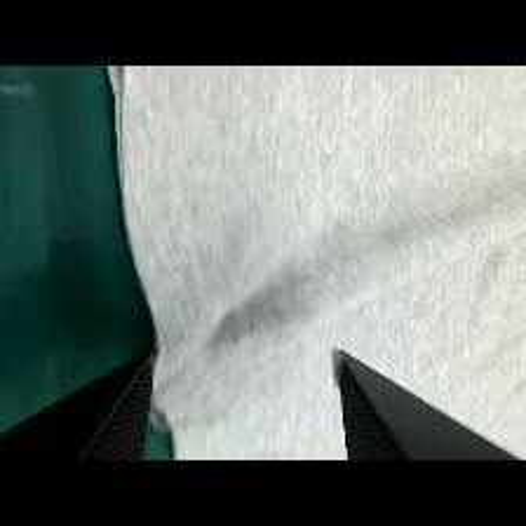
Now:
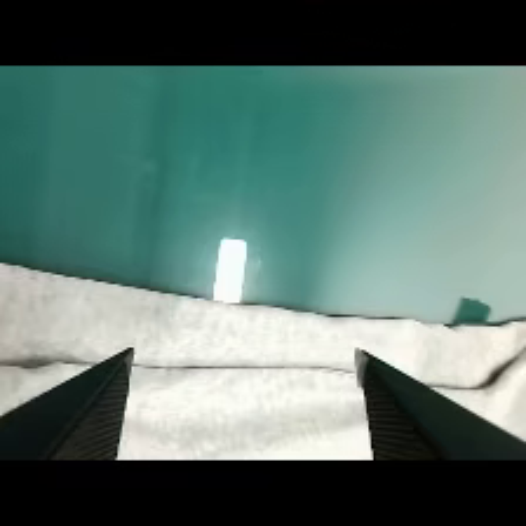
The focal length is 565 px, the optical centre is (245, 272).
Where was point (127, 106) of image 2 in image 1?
out of view
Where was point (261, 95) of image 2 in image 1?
out of view
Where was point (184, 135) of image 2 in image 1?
out of view
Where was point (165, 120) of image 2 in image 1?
out of view
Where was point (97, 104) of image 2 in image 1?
out of view
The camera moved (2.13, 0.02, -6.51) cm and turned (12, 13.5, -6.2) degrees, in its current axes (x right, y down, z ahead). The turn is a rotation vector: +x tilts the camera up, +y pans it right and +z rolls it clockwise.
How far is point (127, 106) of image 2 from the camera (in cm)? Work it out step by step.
Same point in image 1: out of view, so can't triangulate
Depth ≈ 26.7 cm
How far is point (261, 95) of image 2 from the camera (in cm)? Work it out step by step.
Same point in image 1: out of view, so can't triangulate
Depth ≈ 29.3 cm
